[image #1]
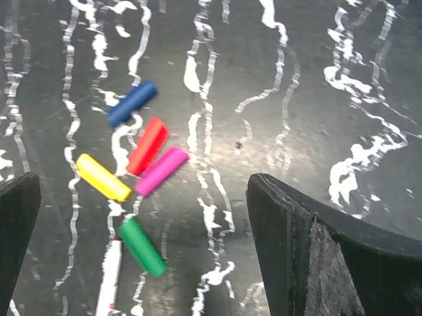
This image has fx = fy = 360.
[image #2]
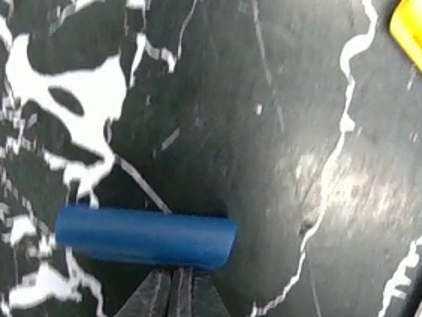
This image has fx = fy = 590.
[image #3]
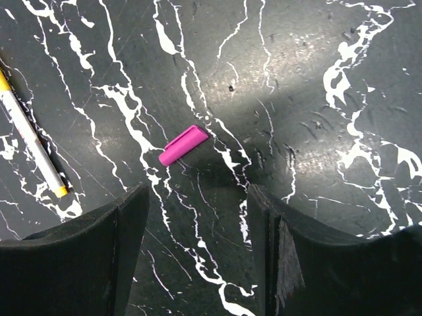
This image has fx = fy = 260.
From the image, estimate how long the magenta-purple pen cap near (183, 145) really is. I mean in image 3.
I'd say 0.042 m.

